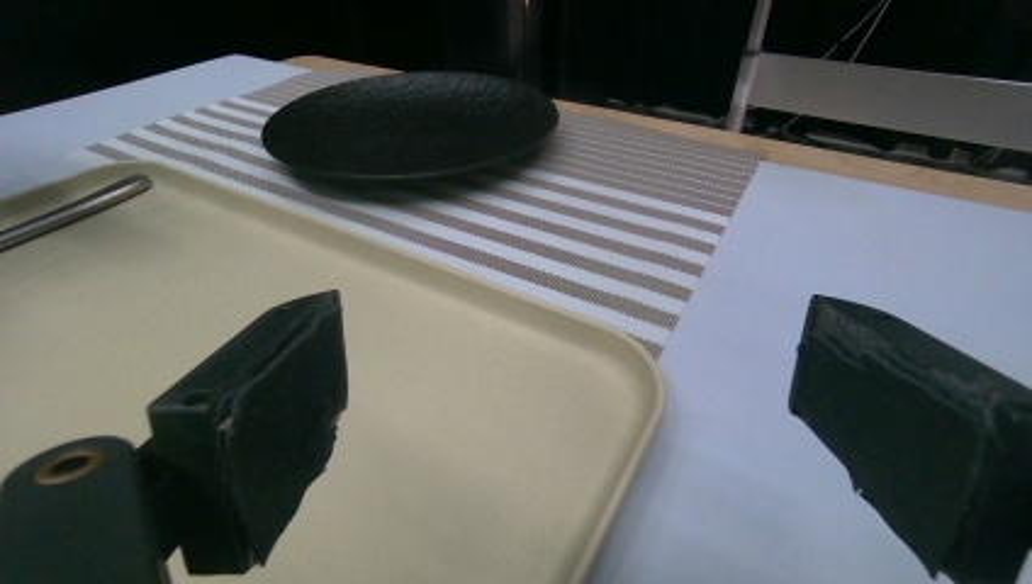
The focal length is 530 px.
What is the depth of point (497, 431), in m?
0.189
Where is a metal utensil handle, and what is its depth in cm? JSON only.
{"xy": [122, 188], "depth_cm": 32.7}
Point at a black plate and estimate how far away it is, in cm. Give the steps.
Position in the image: (395, 127)
Opposite edges: (264, 126), (553, 126)
Size in pixels = 553 − 264 = 289 px
Physical size ≈ 20.3 cm
Depth = focal length × physical size / size in pixels = 530 × 20.3 / 289 = 37.2 cm
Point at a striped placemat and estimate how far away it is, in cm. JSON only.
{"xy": [585, 225], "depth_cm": 30.4}
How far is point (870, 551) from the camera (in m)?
0.157
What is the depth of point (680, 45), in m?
1.930
